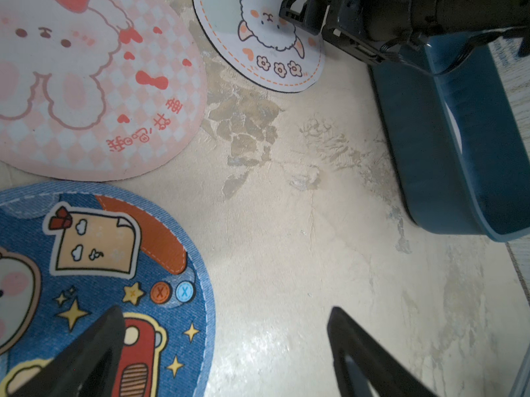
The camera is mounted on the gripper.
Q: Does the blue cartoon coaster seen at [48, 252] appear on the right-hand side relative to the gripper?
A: No
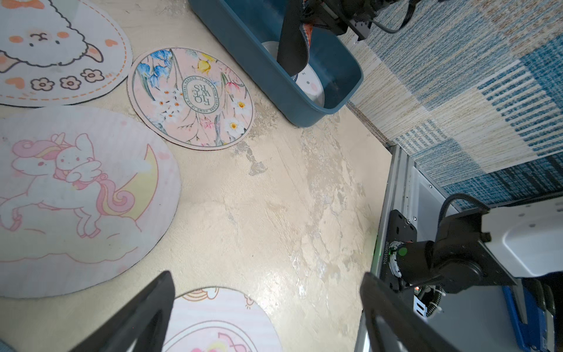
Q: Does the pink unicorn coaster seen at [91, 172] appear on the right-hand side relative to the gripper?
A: No
